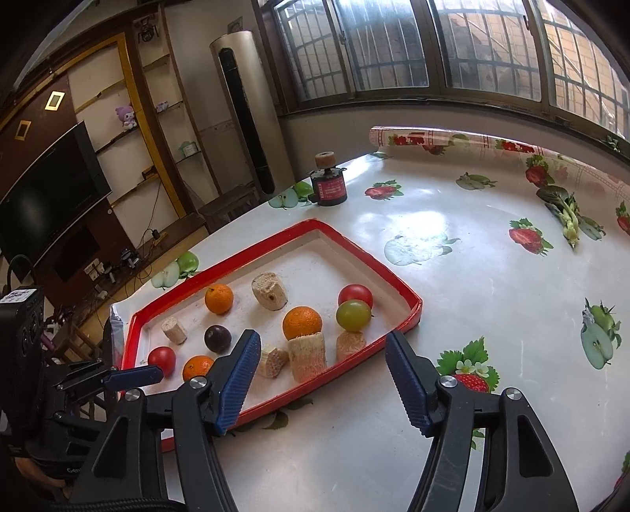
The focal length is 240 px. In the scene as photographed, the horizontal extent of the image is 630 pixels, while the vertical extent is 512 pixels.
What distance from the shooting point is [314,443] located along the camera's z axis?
0.480 ft

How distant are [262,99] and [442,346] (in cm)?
202.3

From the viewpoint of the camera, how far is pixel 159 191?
5.368 ft

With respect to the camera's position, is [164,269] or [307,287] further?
[164,269]

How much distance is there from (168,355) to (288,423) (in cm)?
14.3

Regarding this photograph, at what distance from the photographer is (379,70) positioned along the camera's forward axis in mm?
1207

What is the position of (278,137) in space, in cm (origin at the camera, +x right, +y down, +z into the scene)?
(-35.6, -111.3, 177.3)

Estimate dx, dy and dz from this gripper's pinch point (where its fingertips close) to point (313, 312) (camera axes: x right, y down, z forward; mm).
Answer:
(-8, -1, 78)

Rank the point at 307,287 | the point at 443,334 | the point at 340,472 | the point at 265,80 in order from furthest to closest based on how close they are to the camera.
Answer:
1. the point at 265,80
2. the point at 307,287
3. the point at 443,334
4. the point at 340,472

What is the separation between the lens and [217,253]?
14.65 inches

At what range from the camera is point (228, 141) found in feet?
5.962

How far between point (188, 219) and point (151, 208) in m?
0.362

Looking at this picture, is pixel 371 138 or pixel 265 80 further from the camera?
pixel 265 80

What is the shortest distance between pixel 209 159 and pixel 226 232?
1838mm

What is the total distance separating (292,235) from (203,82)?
209.6 cm

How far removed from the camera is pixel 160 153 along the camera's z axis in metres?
1.450

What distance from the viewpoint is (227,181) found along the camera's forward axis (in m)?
1.965

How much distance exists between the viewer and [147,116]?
121.8 centimetres

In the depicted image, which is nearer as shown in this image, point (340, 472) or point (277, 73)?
point (340, 472)

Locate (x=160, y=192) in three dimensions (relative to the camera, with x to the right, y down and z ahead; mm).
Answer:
(-1362, -667, 1649)

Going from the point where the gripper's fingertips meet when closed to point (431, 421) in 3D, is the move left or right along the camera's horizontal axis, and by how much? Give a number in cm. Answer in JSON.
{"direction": "right", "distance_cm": 3.4}

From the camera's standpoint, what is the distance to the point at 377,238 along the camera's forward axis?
12.42 inches

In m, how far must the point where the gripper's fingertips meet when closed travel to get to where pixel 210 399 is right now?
0.072

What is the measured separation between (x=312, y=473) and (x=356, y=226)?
31.1cm

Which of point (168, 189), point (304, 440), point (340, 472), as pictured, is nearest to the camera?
point (340, 472)

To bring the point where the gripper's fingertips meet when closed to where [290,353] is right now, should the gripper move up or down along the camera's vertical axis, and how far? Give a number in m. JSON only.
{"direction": "down", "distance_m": 0.025}

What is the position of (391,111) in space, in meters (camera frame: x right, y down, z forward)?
(0.416, -0.956, 1.176)
